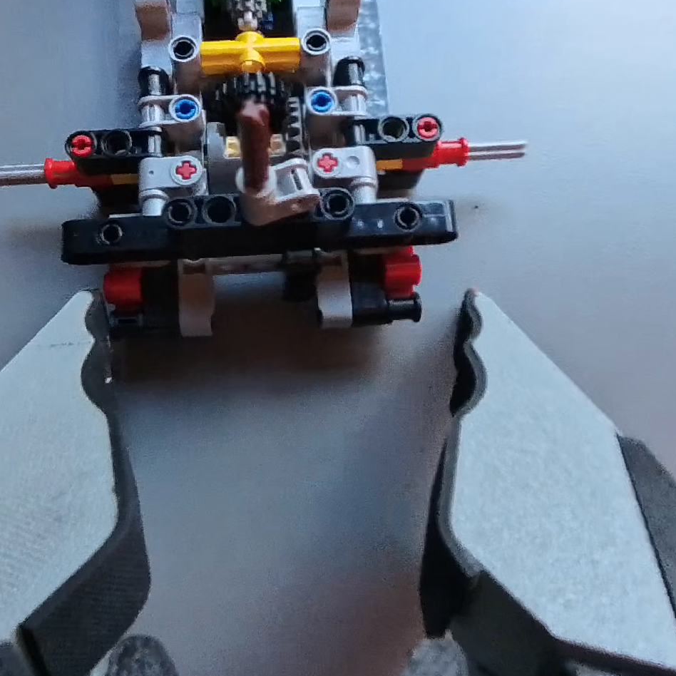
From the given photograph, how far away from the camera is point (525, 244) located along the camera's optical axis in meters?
0.16

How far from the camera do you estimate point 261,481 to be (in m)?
0.14

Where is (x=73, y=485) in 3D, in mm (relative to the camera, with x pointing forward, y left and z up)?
(76, 37, -21)

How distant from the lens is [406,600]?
0.452 feet

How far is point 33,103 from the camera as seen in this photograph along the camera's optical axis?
157 mm

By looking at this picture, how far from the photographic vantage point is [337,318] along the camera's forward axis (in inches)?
5.38

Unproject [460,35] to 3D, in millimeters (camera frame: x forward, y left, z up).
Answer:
(177, -35, 90)

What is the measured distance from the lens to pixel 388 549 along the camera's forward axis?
140mm

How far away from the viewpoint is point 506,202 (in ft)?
0.54

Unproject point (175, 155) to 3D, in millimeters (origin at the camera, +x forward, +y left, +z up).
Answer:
(140, 42, 45)

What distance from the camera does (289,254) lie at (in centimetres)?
13.3

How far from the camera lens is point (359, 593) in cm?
13.7
